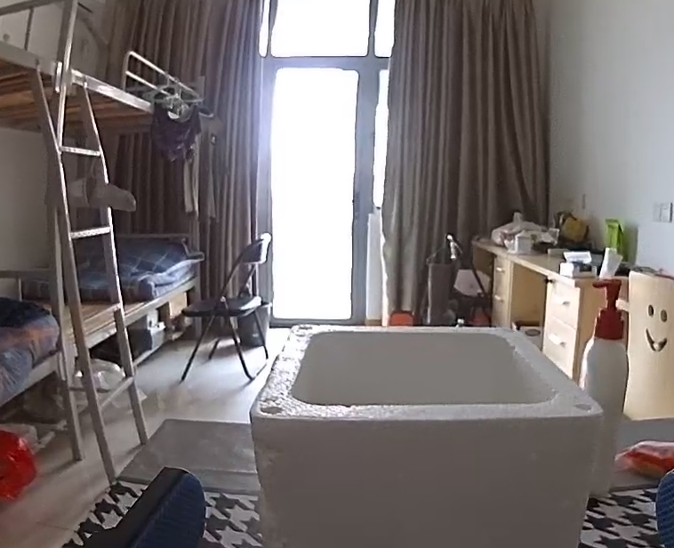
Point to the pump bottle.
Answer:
(604, 386)

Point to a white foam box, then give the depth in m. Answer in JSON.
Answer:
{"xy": [426, 493], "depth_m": 0.246}

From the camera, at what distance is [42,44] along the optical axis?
9.810 ft

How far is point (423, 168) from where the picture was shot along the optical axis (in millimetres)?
3846

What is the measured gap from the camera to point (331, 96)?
3.979 meters

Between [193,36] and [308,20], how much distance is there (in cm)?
88.7

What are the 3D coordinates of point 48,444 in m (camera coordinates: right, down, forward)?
(-1.274, 0.693, 2.051)

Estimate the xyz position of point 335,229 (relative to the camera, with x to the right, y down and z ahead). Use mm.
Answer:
(-13, -333, 4087)

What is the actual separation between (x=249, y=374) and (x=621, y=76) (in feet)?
8.668

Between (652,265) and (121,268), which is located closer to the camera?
(652,265)

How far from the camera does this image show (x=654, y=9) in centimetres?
211.8

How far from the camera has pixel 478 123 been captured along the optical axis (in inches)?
148.98

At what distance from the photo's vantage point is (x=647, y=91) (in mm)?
2267

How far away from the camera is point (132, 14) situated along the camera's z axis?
12.463 ft

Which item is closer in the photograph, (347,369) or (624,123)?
(347,369)

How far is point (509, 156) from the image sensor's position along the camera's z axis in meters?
3.802

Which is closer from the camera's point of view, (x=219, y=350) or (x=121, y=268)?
(x=121, y=268)

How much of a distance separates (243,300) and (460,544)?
310.5 cm

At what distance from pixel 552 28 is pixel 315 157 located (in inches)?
79.90
